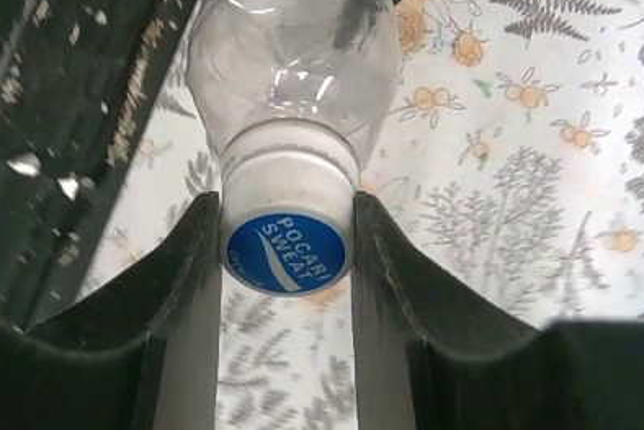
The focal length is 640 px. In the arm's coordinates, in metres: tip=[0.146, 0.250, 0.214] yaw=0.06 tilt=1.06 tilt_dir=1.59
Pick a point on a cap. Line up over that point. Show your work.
Cap: at (288, 169)
Going straight down, the gripper lands at: (292, 209)
Gap right in the image ≈ -0.002 m
Gap up in the image ≈ 0.007 m
Image right, in the arm's axes = (cos(yaw), sin(yaw)) = (cos(0.06), sin(0.06)) = (0.998, 0.060)
Image up, in the arm's axes = (-sin(yaw), cos(yaw)) = (-0.060, 0.998)
Move = gap right × image right + gap up × image up = -0.002 × (0.998, 0.060) + 0.007 × (-0.060, 0.998) = (-0.002, 0.007) m
Goal = tip + move = (0.146, 0.250) + (-0.002, 0.007) = (0.144, 0.257) m
Length of the move = √((-0.002)² + 0.007²) = 0.007 m
Lined up to begin with (within 0.02 m)? 0.007 < 0.02, so yes
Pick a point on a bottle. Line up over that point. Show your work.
Bottle: at (291, 74)
Going straight down, the gripper lands at: (292, 209)
Gap right in the image ≈ 0.000 m
Gap up in the image ≈ 0.032 m
Image right, in the arm's axes = (cos(yaw), sin(yaw)) = (cos(0.06), sin(0.06)) = (0.998, 0.060)
Image up, in the arm's axes = (-sin(yaw), cos(yaw)) = (-0.060, 0.998)
Move = gap right × image right + gap up × image up = 0.000 × (0.998, 0.060) + 0.032 × (-0.060, 0.998) = (-0.002, 0.032) m
Goal = tip + move = (0.146, 0.250) + (-0.002, 0.032) = (0.144, 0.282) m
Length of the move = √((-0.002)² + 0.032²) = 0.032 m
Lined up to begin with (within 0.02 m)? 0.032 ≥ 0.02, so no
